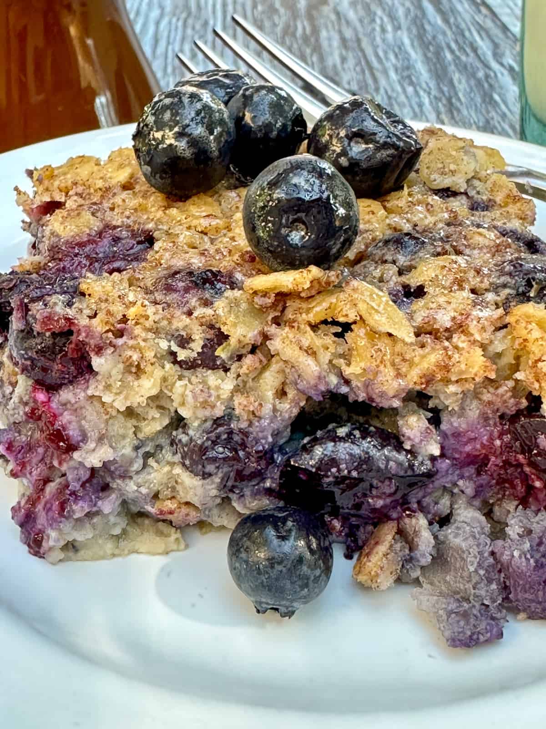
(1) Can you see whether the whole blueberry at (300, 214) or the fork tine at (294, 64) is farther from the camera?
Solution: fork tine
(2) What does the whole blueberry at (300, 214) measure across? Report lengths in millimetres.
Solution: 14
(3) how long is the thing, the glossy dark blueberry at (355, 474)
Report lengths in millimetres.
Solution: 18
